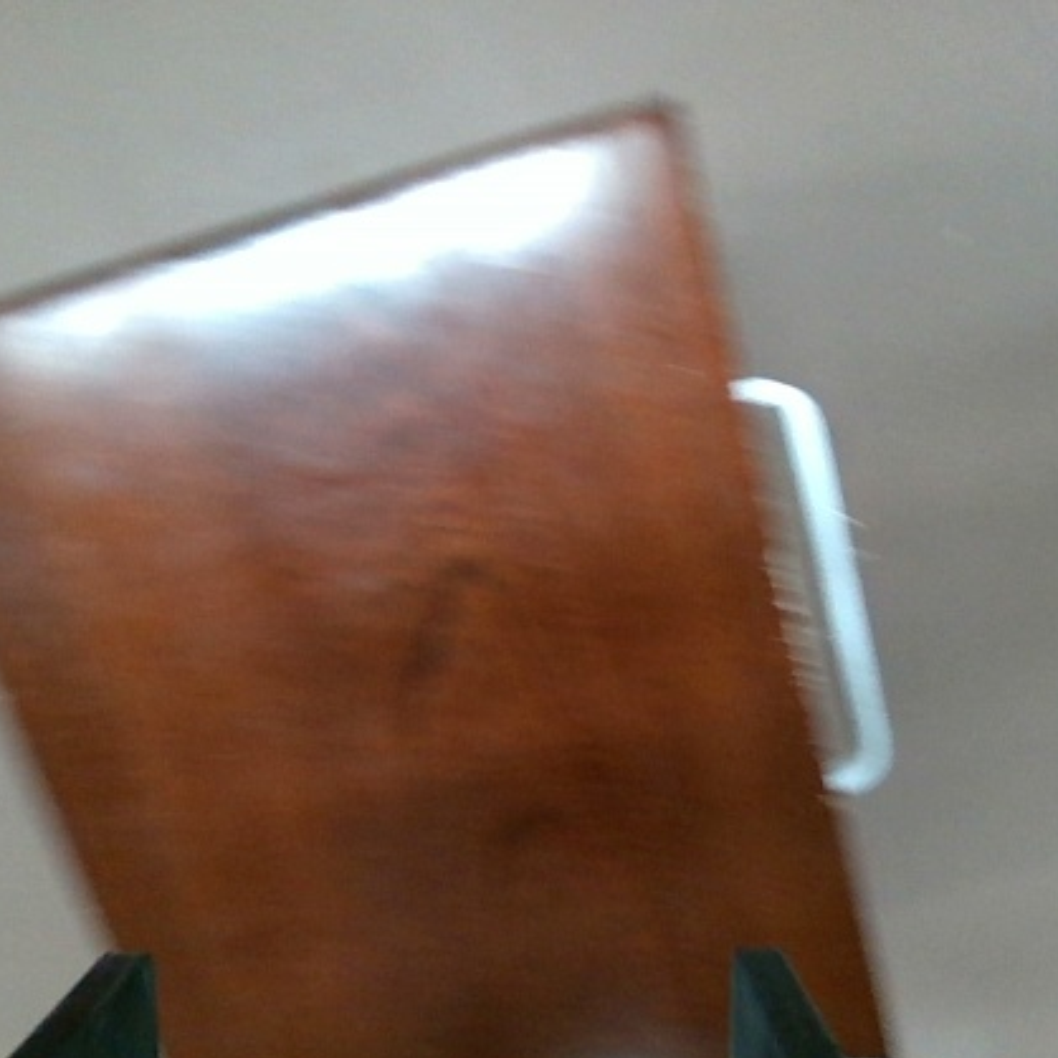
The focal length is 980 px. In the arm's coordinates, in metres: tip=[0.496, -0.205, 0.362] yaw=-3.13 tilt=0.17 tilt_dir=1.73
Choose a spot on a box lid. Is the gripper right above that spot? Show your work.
Box lid: at (398, 656)
Going straight down, the gripper lands at: (461, 688)
Offset right in the picture ≈ -0.020 m
Offset up in the picture ≈ 0.011 m
Picture right, in the arm's axes = (cos(yaw), sin(yaw)) = (cos(-3.13), sin(-3.13)) = (-1.000, -0.012)
Picture up, in the arm's axes = (-sin(yaw), cos(yaw)) = (0.012, -1.000)
Move = offset right × picture right + offset up × picture up = -0.020 × (-1.000, -0.012) + 0.011 × (0.012, -1.000) = (0.020, -0.011) m
New position = tip + move = (0.496, -0.205) + (0.020, -0.011) = (0.516, -0.216) m
Length of the move = √(0.020² + (-0.011)²) = 0.023 m
Lined up (within 0.02 m)? 0.023 ≥ 0.02, so no
